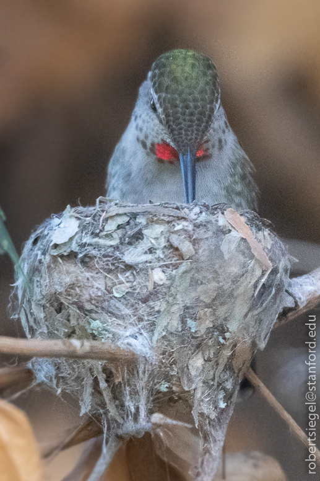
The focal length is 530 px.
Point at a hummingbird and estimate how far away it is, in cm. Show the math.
Position in the image: (181, 141)
Edges: (168, 51), (189, 202)
Apparent span = sqrt((189 - 168)^2 + (202 - 51)^2) = 152 px
True span: about 2.7 cm
Depth = focal length * true span / apparent span = 530 * 2.7 / 152 = 9.4 cm
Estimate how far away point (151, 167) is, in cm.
9.8
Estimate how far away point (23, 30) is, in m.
0.09
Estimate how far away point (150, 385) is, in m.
0.09
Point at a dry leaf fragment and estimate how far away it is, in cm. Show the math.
Position in the image: (250, 241)
Edges: (231, 208), (268, 275)
Apparent span = sqrt((268 - 231)^2 + (275 - 208)^2) = 77 px
True span: about 1.3 cm
Depth = focal length * true span / apparent span = 530 * 1.3 / 77 = 8.9 cm
